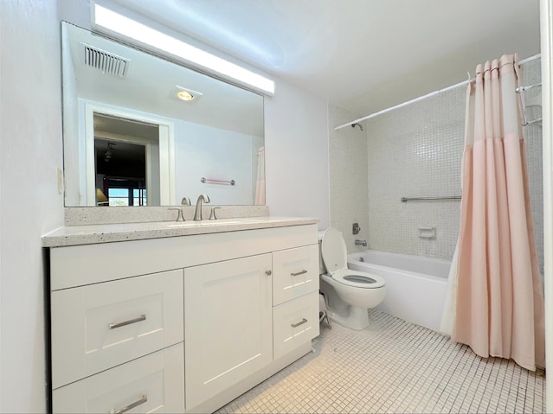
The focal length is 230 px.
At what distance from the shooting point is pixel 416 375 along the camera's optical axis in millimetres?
1297

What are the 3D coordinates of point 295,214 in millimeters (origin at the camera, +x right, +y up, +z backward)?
(178, -73, -2160)

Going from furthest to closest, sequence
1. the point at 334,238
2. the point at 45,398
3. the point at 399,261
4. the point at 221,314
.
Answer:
the point at 399,261 → the point at 334,238 → the point at 221,314 → the point at 45,398

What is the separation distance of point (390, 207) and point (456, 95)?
127cm

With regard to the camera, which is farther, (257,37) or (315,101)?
(315,101)

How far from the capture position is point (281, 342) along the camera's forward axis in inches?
50.8

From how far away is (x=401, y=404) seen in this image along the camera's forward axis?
1.10 metres

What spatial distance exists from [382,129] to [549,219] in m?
2.23

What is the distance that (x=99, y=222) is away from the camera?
49.4 inches

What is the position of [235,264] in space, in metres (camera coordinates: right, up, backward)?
(-0.19, -0.27, -1.11)

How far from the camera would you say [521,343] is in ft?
4.29

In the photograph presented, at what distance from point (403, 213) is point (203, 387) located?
8.26ft

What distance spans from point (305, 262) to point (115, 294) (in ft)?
3.18

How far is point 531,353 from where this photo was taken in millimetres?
1279

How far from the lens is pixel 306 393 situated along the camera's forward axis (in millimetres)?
1180

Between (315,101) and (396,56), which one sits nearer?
(396,56)

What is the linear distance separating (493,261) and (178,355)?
69.6 inches

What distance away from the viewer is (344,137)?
8.68 ft

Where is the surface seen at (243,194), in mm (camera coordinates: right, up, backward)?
(-262, 103, -1845)

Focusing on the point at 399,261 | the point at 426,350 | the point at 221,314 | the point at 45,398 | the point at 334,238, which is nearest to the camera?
the point at 45,398

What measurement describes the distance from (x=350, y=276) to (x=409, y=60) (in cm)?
179

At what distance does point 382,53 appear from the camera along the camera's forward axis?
174 cm
